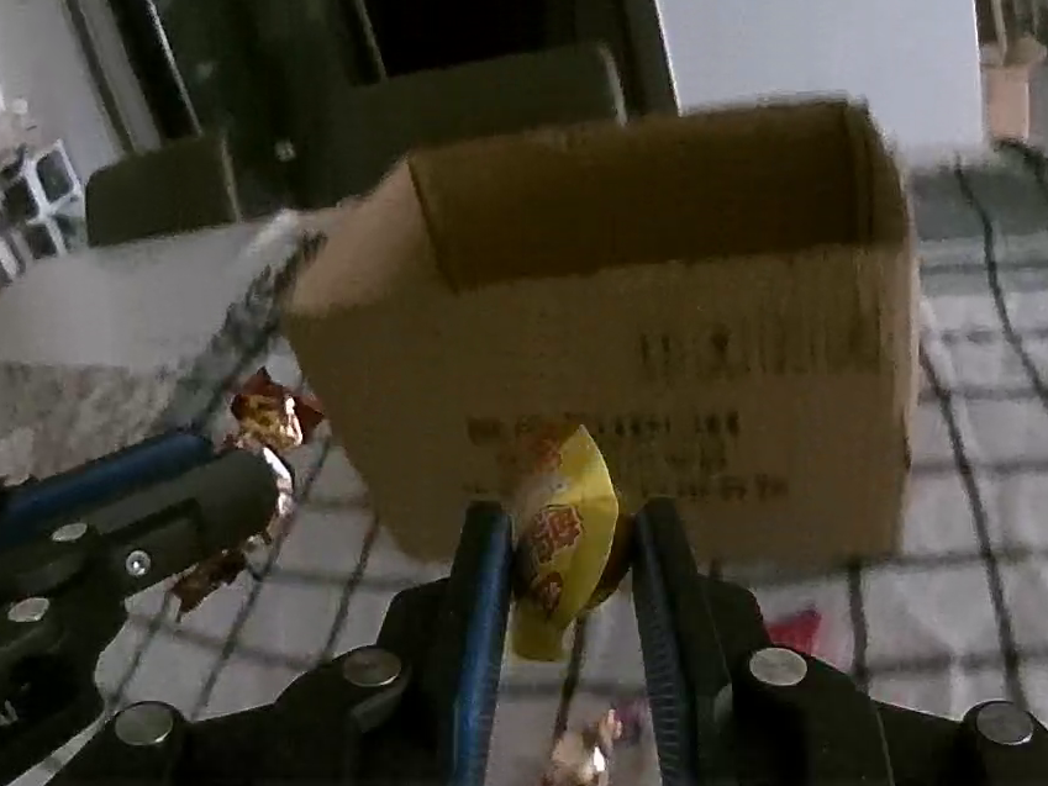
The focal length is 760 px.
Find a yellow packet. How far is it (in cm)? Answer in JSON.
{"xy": [562, 539], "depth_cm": 10.8}
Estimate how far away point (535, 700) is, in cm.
27.4
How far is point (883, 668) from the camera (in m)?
0.24
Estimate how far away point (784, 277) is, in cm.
21.8
